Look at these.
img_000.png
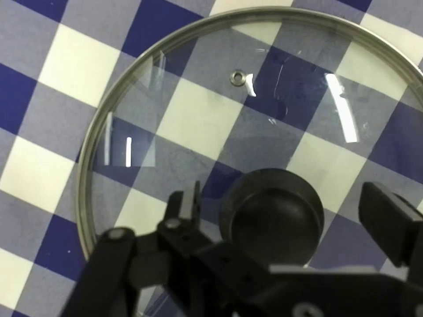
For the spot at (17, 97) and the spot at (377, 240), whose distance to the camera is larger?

the spot at (17, 97)

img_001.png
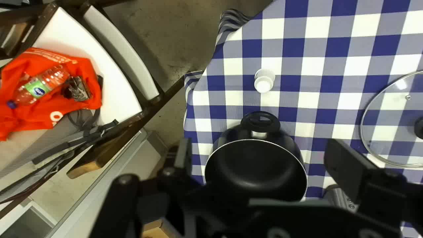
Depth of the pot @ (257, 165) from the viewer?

69.8 centimeters

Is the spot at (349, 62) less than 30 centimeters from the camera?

no

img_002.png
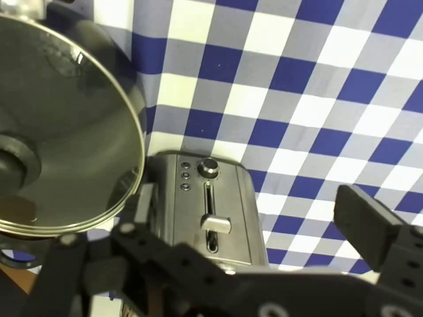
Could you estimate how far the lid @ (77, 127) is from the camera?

30.6 centimeters

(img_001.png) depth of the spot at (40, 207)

258.2 centimeters

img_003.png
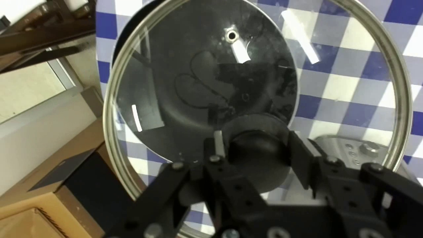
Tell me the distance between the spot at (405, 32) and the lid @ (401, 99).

22.3 centimeters

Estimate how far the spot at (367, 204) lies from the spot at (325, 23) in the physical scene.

33.1 centimeters

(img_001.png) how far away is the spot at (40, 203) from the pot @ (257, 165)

276.0 centimeters

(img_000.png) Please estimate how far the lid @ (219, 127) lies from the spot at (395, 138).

11.4 centimeters

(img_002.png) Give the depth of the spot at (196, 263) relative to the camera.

9.2 centimeters

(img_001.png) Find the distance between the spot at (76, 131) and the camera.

95.1 centimeters

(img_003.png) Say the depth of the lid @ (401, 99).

18.8 centimeters

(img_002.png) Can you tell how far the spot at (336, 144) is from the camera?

45.4 centimeters

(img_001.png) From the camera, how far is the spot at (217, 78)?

60.2 centimeters

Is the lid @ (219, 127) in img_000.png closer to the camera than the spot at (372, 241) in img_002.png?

no

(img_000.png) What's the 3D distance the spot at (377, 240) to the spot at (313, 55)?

11.9 centimeters

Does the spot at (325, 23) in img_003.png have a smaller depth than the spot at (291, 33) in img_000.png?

no

